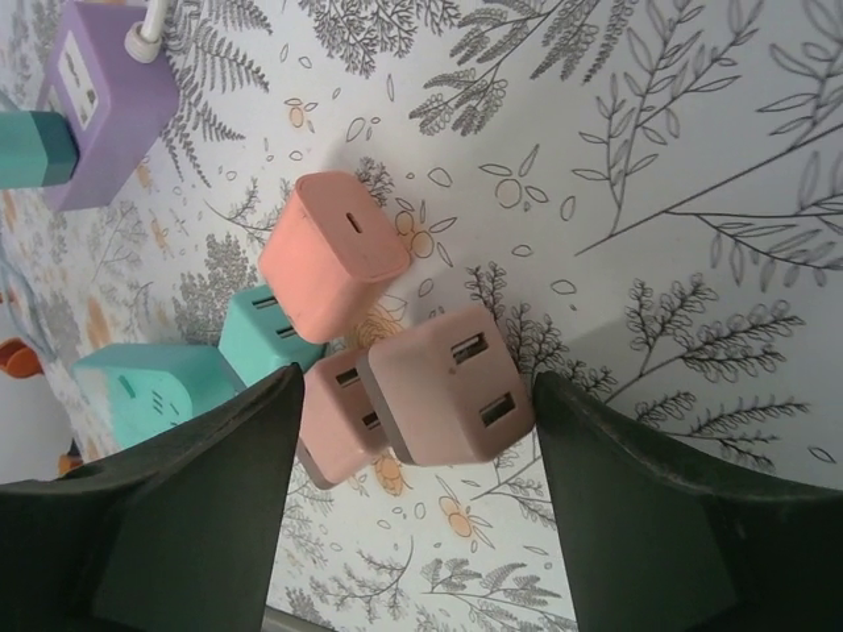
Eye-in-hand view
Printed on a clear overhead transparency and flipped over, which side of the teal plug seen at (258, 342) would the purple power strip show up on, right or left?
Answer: right
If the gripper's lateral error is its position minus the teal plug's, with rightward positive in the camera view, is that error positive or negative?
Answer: positive
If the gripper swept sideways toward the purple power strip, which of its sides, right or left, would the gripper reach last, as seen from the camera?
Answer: left
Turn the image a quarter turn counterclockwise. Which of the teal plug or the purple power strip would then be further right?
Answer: the teal plug
